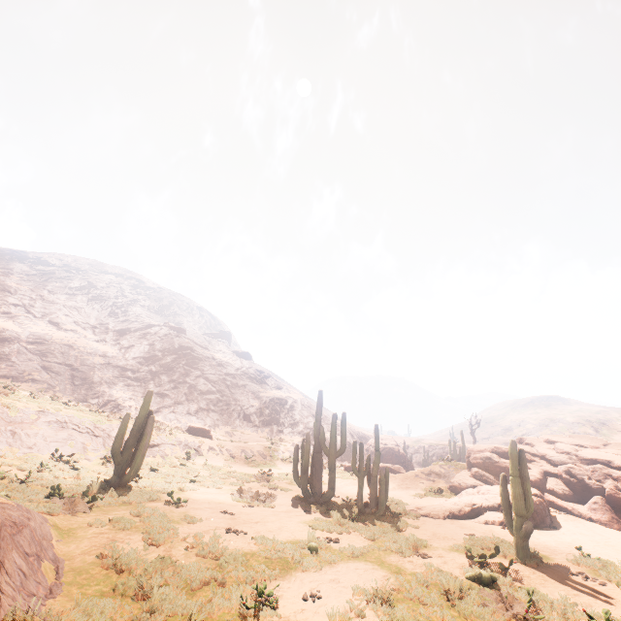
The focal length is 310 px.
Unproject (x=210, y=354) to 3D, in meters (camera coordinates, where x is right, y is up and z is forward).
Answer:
(-18.82, -8.27, 58.19)

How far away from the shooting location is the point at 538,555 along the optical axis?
33.3 feet

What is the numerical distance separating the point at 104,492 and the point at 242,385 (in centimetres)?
4061

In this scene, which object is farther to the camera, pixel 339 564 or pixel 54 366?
pixel 54 366

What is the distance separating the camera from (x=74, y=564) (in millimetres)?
6402

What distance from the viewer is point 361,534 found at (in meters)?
10.7

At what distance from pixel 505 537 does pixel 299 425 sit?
36182 millimetres

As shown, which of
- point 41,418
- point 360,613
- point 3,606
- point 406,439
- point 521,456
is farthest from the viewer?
point 406,439

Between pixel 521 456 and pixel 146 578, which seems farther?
pixel 521 456

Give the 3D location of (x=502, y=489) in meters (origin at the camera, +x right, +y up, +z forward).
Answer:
(6.66, -6.23, 10.80)

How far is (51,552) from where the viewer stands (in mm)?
6297

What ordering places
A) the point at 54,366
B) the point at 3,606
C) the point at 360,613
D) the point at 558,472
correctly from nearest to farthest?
the point at 3,606 < the point at 360,613 < the point at 558,472 < the point at 54,366

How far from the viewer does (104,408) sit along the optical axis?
35656mm

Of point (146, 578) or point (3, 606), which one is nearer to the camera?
point (3, 606)

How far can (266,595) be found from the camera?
19.6 feet

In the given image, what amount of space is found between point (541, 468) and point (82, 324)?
229ft

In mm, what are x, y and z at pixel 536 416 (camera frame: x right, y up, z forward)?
(50678, -23868, 69750)

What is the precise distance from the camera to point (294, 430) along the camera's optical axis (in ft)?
149

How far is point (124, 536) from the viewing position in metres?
7.58

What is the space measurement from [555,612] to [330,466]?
10.4 m

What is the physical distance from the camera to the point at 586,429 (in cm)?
5922

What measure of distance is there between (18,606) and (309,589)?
16.2 feet

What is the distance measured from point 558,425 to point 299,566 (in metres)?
77.3
